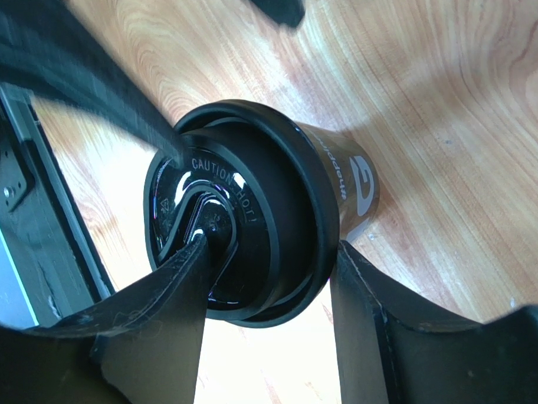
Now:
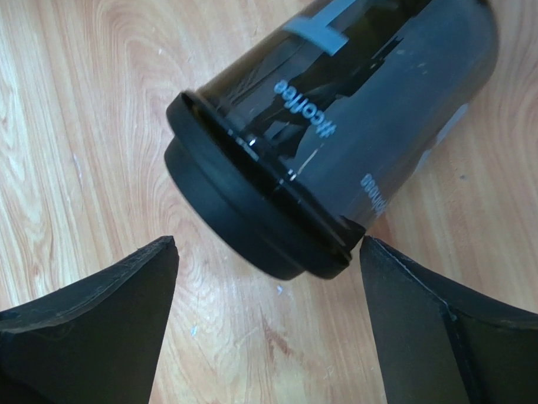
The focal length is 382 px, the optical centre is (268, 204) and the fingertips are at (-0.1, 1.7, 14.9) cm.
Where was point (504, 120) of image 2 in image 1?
[468, 77]
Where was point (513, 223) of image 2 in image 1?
[512, 170]
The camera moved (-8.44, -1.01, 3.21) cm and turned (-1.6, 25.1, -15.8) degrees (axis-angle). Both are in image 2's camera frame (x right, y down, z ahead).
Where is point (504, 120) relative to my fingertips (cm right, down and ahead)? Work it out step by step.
Match in image 1: (468, 77)
Lens distortion: small
Corrected for the turn = (468, 77) rotated by (1.6, -25.1, 15.8) degrees = (312, 113)
Shift in x = 312 − 504 = -192 px
Pixels from centre = 312 − 268 = 44 px
Depth = (focal length × move right − pixels from centre × move ahead) / shift = (382 × (-8.44) − 44 × 3.21) / (-192) = (-3224.08 − 141.24) / (-192) = -3365.32 / (-192) = 17.5 cm
Right of the camera = (x − centre x) × depth / focal length = (504 − 268) × 17.5 / 382 = 10.8 cm
Down from the camera = (y − centre y) × depth / focal length = (120 − 204) × 17.5 / 382 = -3.8 cm
Offset = (right, down, depth) − fingertips = (10.8, -3.8, 17.5) − (-0.1, 1.7, 14.9) = (10.9, -5.5, 2.6) cm
Between the fingers? no
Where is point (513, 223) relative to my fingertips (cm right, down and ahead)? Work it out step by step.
Match in image 1: (512, 170)
Lens distortion: small
Corrected for the turn = (512, 170) rotated by (1.6, -25.1, 15.8) degrees = (321, 202)
Shift in x = 321 − 513 = -192 px
Pixels from centre = 321 − 268 = 53 px
Depth = (focal length × move right − pixels from centre × move ahead) / shift = (382 × (-8.44) − 53 × 3.21) / (-192) = (-3224.08 − 170.13) / (-192) = -3394.21 / (-192) = 17.7 cm
Right of the camera = (x − centre x) × depth / focal length = (513 − 268) × 17.7 / 382 = 11.4 cm
Down from the camera = (y − centre y) × depth / focal length = (223 − 204) × 17.7 / 382 = 0.9 cm
Offset = (right, down, depth) − fingertips = (11.4, 0.9, 17.7) − (-0.1, 1.7, 14.9) = (11.5, -0.8, 2.8) cm
Between the fingers? no
